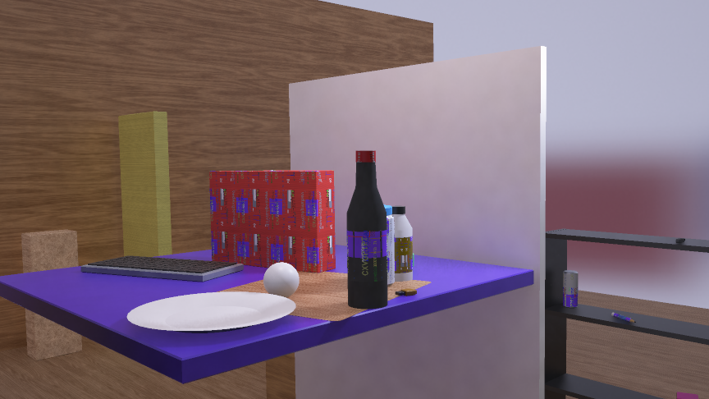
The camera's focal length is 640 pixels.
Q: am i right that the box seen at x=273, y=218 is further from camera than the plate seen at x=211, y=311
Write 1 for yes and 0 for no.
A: 1
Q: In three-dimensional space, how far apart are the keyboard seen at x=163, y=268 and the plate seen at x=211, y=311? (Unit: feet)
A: 1.1
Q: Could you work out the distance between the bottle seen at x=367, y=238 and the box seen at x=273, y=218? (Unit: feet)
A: 1.3
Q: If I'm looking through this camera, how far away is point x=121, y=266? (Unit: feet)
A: 4.1
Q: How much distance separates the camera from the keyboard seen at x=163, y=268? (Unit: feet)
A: 4.0
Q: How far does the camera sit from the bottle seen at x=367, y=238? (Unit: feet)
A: 3.0
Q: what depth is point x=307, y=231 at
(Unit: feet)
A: 4.1
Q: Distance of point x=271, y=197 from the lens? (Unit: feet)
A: 4.2
